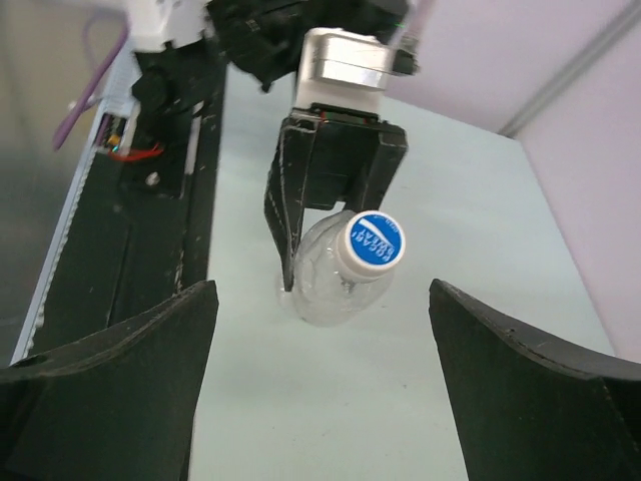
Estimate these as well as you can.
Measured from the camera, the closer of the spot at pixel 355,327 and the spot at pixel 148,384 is the spot at pixel 148,384.
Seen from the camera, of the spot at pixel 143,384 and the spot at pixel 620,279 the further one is the spot at pixel 620,279.
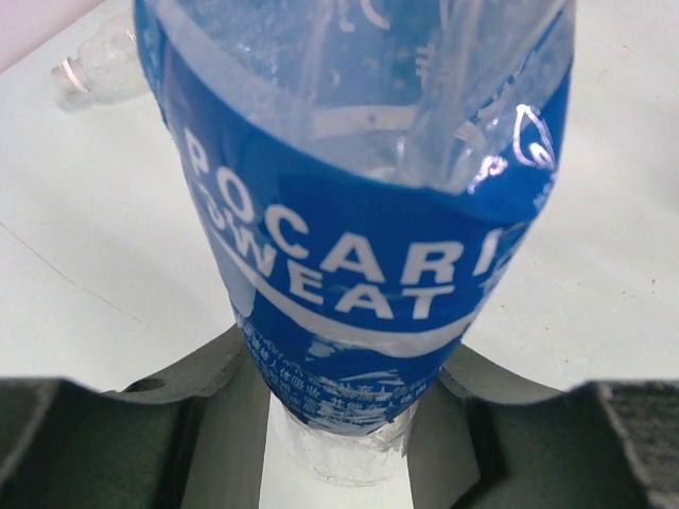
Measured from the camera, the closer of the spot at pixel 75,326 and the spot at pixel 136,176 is the spot at pixel 75,326.
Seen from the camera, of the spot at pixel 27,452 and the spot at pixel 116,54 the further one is the spot at pixel 116,54.
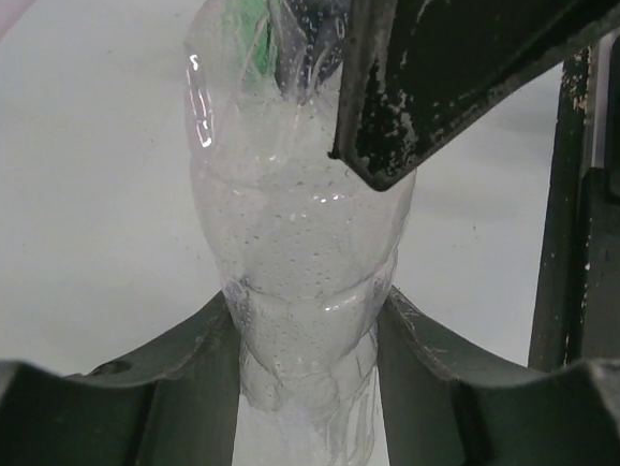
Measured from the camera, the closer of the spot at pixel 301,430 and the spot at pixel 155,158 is the spot at pixel 301,430.
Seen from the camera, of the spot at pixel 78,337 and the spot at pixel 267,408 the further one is the spot at pixel 78,337.
